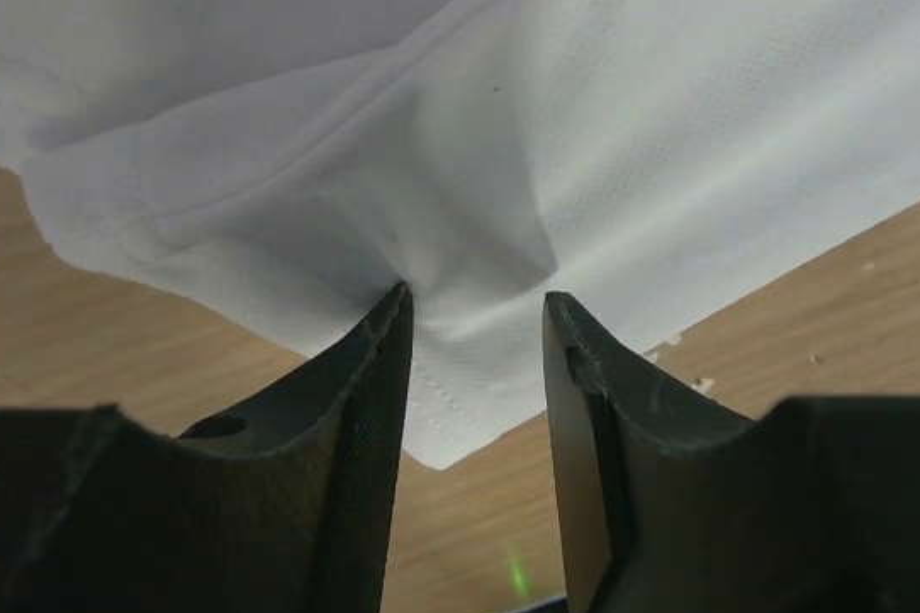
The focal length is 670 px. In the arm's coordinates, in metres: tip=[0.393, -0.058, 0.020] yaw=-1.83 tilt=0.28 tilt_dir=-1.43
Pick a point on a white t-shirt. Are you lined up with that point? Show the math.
White t-shirt: at (292, 61)
Going straight down, the gripper lands at: (476, 287)
Gap right in the picture ~ -0.029 m
Gap up in the picture ~ 0.062 m
Picture right, in the arm's axes = (cos(yaw), sin(yaw)) = (cos(-1.83), sin(-1.83)) = (-0.256, -0.967)
Picture up, in the arm's axes = (-sin(yaw), cos(yaw)) = (0.967, -0.256)
Move = gap right * picture right + gap up * picture up = -0.029 * (-0.256, -0.967) + 0.062 * (0.967, -0.256) = (0.067, 0.012) m
New position = tip + move = (0.393, -0.058) + (0.067, 0.012) = (0.460, -0.046) m
Distance to move = sqrt(0.067**2 + 0.012**2) = 0.068 m
Lined up (within 0.02 m)? 0.068 >= 0.02, so no
